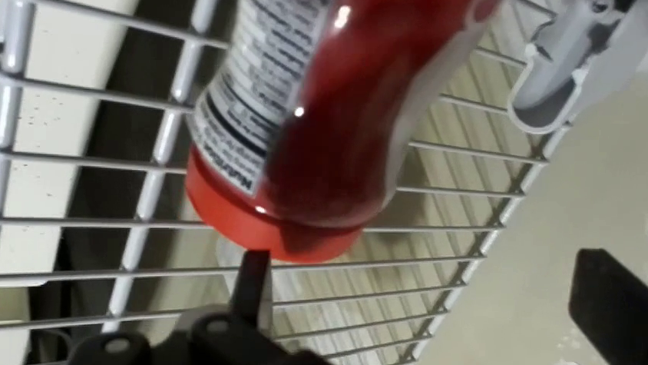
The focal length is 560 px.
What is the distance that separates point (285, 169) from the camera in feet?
0.515

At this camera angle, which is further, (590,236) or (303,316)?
(303,316)

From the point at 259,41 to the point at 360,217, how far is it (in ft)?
0.201

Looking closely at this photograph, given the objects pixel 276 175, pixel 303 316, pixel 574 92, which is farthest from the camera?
pixel 303 316

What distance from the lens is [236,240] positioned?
171mm

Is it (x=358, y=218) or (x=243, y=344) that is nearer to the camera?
(x=243, y=344)

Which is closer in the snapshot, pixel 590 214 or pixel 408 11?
pixel 408 11

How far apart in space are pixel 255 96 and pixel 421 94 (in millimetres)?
45

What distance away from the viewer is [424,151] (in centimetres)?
45.9

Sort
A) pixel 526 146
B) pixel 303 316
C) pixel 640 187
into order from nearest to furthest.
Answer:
pixel 640 187, pixel 526 146, pixel 303 316

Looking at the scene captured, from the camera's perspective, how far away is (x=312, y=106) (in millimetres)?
148

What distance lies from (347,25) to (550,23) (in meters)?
0.169

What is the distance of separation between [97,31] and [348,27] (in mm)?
281

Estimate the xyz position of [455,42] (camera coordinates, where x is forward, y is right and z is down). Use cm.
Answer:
(14.6, 3.4, -3.6)

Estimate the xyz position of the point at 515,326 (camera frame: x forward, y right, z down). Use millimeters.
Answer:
(390, 133, 100)

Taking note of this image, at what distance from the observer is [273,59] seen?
0.146 metres

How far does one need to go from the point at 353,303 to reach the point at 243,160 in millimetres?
388

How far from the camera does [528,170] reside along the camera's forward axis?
376mm

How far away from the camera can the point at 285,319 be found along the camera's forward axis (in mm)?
600

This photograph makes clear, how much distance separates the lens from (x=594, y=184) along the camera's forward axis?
349mm

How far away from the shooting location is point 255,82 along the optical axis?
0.151 m

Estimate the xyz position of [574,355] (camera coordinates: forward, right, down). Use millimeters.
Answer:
(356, 159, 110)

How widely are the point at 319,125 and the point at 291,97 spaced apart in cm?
1.1
